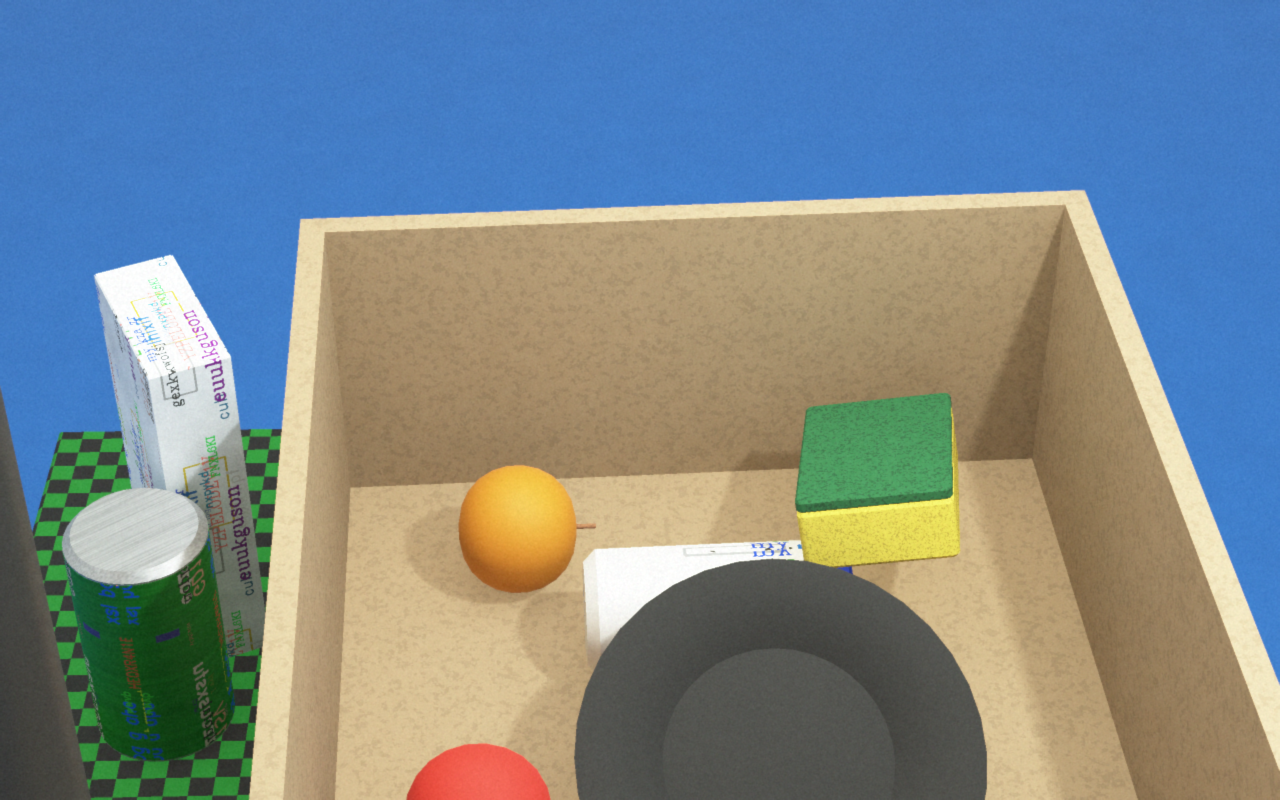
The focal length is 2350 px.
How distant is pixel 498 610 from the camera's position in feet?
3.935

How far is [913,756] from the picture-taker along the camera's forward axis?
1067mm

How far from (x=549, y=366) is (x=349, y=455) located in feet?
0.400

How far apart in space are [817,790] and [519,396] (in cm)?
29.4

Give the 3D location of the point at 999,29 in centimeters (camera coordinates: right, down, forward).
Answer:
(45.2, -46.6, 294.9)

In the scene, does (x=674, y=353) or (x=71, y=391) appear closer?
(x=674, y=353)

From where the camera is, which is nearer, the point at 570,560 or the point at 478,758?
the point at 478,758

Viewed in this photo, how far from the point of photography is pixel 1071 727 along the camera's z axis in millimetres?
1134

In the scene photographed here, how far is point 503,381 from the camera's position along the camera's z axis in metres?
1.239

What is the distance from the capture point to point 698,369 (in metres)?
1.242

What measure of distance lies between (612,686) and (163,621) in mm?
206

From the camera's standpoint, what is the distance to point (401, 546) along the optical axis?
1238 mm

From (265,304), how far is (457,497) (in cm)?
125.9

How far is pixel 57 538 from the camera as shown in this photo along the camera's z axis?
4.095 ft

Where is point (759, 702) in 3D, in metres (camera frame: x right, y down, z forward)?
(0.055, 0.139, 1.076)

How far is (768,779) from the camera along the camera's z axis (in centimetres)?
106.2

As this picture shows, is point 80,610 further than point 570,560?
No
